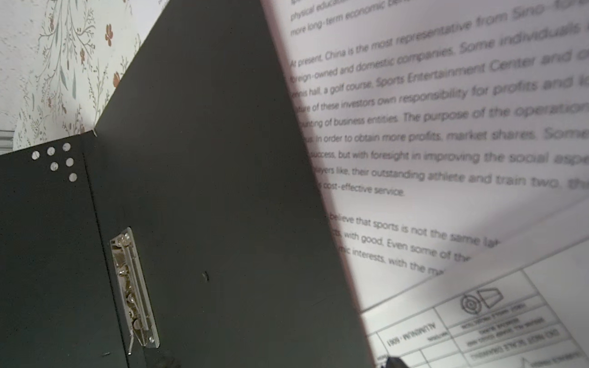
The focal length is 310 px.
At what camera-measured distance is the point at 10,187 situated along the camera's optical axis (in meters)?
0.257

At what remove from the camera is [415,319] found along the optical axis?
0.378ft

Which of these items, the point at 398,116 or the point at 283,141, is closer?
the point at 398,116

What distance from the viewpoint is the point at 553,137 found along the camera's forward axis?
90mm

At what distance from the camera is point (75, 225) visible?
0.914 feet

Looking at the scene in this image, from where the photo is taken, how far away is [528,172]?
9.4 cm

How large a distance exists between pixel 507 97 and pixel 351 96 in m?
0.051

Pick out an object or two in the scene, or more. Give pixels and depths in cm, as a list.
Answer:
- title block (510, 340): 9.8 cm
- printed sheet (510, 90): 9.6 cm

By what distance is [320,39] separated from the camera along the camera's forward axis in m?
0.133

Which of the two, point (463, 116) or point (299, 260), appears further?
point (299, 260)

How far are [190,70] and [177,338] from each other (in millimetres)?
184

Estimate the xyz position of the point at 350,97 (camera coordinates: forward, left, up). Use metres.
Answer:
(0.127, -0.022, 0.032)

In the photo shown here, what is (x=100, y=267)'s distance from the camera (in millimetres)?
282

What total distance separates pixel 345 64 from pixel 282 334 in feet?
0.409

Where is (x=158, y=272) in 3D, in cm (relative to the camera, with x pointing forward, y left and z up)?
(23.9, 11.1, -6.7)

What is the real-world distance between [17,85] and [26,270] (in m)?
0.437

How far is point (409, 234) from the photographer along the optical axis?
11.5 cm

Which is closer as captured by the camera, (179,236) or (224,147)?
(224,147)
